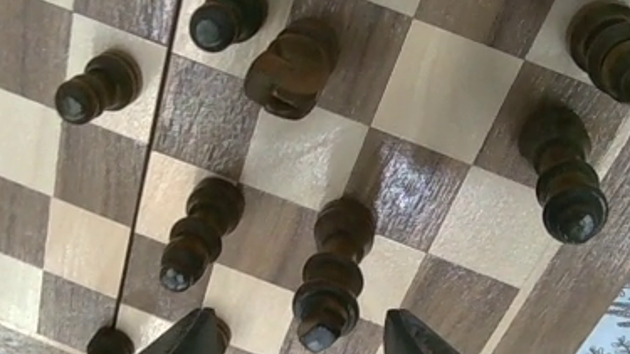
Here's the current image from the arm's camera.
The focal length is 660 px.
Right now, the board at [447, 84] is 74mm from the gripper tips.
